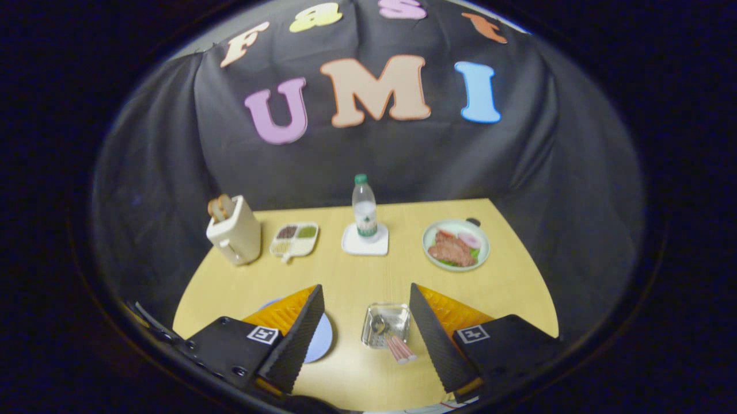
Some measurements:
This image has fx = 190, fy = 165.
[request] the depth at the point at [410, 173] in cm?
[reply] 68.9 centimeters
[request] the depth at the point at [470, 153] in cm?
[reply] 59.9 centimeters
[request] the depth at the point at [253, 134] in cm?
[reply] 57.9 centimeters
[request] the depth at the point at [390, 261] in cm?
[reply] 50.4 centimeters
